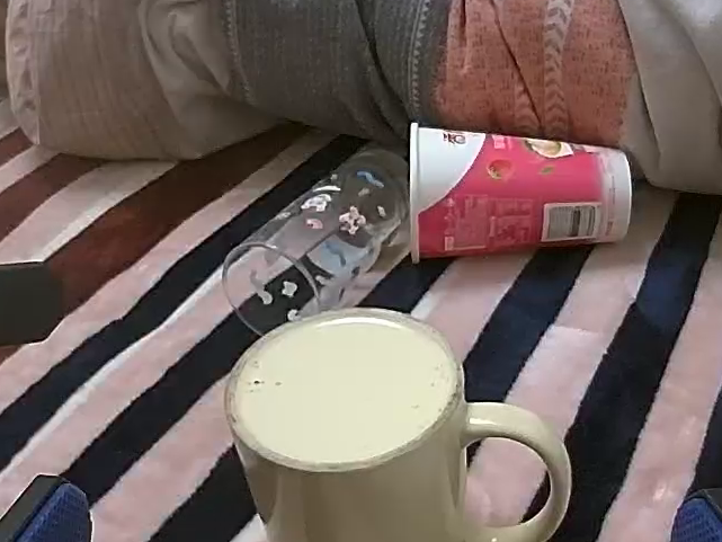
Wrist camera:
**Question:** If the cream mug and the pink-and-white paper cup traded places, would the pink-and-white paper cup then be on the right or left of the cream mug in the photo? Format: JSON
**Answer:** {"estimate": "left"}

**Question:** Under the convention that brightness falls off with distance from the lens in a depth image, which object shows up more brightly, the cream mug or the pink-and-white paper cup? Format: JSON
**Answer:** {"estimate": "the cream mug"}

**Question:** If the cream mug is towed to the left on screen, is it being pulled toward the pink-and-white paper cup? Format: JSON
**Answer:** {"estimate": "no"}

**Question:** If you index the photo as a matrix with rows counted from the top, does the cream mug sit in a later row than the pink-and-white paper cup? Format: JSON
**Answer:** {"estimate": "yes"}

